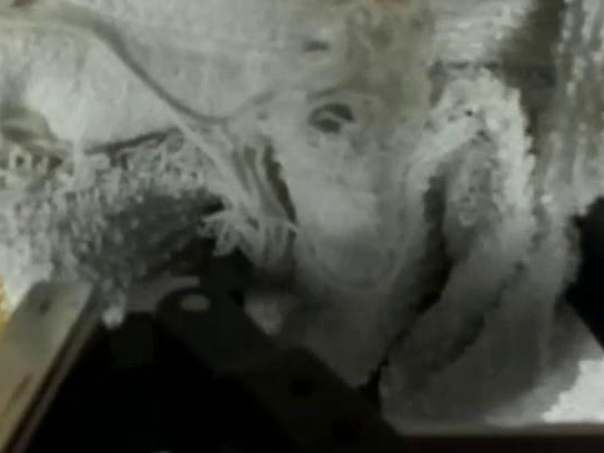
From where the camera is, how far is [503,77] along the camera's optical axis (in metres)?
0.143

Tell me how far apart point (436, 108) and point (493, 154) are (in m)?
0.013

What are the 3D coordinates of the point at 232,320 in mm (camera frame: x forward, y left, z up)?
(114, 10, -13)

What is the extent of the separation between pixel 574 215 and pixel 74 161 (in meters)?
0.088

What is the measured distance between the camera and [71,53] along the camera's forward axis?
139mm

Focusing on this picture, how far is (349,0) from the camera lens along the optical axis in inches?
5.54

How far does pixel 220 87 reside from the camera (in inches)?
5.58

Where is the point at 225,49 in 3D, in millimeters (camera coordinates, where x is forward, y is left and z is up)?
(140, 13, 31)

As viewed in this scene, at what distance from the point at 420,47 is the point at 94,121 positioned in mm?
59

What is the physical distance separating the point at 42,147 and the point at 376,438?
3.43 inches

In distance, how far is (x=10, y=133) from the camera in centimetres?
14.5

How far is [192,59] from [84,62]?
19mm

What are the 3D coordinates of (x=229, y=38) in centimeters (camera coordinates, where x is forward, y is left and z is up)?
(13.9, 1.3, 3.3)

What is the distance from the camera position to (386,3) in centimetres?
14.1

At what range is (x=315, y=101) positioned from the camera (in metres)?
0.139

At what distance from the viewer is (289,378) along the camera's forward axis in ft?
0.319

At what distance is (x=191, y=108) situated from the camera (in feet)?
0.467
